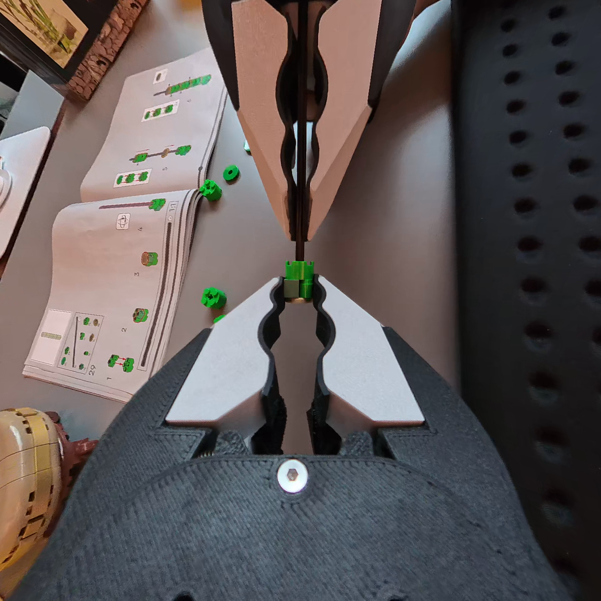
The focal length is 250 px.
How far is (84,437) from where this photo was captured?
0.214 meters

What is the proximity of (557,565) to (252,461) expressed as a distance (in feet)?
0.435

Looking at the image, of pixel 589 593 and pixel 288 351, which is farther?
pixel 288 351

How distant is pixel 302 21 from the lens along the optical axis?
0.120 m

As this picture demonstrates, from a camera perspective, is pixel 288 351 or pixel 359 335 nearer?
pixel 359 335

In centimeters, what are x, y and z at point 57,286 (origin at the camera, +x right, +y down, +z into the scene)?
(-26.2, -1.5, 27.2)

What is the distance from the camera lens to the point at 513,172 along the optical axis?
13.6 centimetres

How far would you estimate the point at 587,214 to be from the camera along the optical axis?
4.70 inches

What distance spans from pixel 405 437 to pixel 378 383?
0.051ft

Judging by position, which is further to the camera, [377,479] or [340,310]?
[340,310]

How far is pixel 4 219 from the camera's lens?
348 millimetres

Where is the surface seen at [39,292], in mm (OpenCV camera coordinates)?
(-295, -9, 285)

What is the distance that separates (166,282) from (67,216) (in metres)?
0.156

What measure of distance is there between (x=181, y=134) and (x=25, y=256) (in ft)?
0.820

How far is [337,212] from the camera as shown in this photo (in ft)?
0.617

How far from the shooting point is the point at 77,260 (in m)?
0.264

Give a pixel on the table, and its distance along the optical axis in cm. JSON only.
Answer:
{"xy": [400, 195], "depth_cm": 17.6}

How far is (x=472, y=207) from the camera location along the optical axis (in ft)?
0.465
